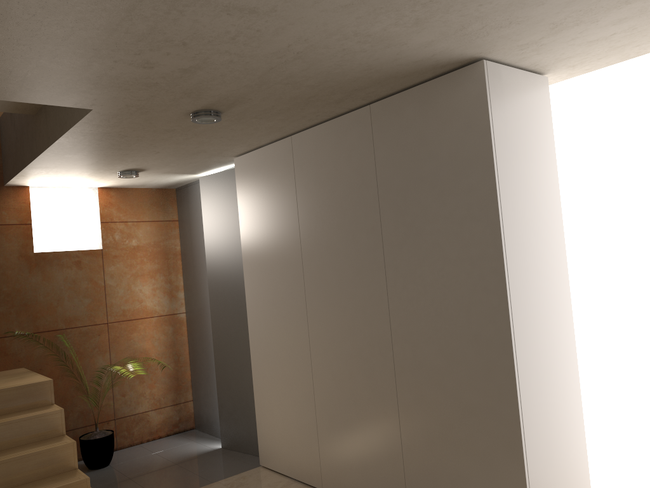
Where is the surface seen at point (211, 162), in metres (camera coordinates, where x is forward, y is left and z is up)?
(4.73, 0.95, 0.69)

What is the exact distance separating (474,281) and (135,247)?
12.7ft

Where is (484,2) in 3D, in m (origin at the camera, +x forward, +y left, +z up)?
(2.14, -0.60, 0.92)

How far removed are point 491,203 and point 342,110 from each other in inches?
47.5

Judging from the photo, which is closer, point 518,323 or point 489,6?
point 489,6

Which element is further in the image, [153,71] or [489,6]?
[153,71]

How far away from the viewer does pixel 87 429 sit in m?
5.21

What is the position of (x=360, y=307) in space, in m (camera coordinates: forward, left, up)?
(3.49, -0.22, -0.39)

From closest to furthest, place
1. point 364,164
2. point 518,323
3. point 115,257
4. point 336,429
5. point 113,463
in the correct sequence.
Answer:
1. point 518,323
2. point 364,164
3. point 336,429
4. point 113,463
5. point 115,257

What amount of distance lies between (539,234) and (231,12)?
6.14 ft

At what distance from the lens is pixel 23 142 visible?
429 centimetres

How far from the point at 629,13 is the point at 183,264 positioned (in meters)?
4.64

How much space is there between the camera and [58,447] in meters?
3.68

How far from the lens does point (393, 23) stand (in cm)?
226

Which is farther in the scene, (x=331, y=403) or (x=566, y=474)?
(x=331, y=403)

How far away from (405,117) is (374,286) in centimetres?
100

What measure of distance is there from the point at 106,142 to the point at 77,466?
2157 mm

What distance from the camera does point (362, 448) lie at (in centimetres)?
354

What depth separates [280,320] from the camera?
4.18 meters

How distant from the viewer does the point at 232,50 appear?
2380 mm

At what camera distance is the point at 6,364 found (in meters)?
4.84

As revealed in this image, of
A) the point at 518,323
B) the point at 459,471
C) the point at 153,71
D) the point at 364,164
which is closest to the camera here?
the point at 153,71

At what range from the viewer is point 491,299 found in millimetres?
2764
